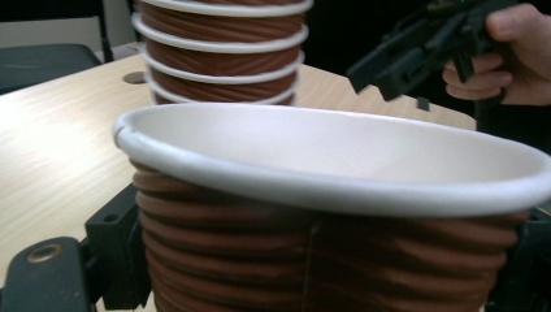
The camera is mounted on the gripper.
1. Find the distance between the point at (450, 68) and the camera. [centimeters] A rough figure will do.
about 24 cm
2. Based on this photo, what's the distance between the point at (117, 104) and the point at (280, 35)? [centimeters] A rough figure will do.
about 36 cm
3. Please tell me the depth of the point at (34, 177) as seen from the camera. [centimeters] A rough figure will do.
about 28 cm
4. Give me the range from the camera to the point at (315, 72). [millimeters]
about 572 mm
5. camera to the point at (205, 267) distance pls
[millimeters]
about 54 mm
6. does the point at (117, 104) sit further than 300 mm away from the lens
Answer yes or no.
yes
